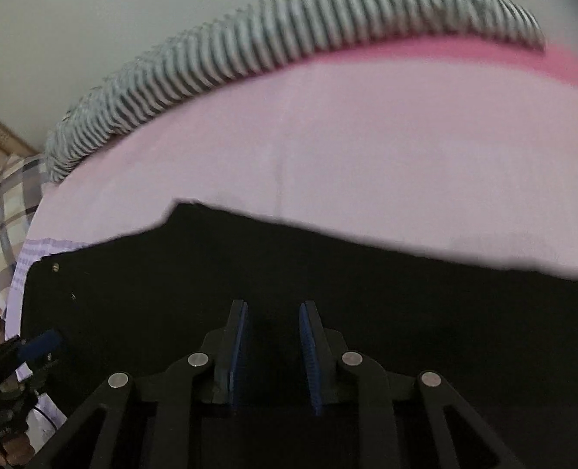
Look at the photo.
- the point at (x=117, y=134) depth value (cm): 38
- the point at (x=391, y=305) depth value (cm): 13
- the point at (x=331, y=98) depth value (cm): 23
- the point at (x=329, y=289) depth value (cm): 15
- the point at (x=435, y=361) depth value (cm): 11
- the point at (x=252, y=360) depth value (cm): 13
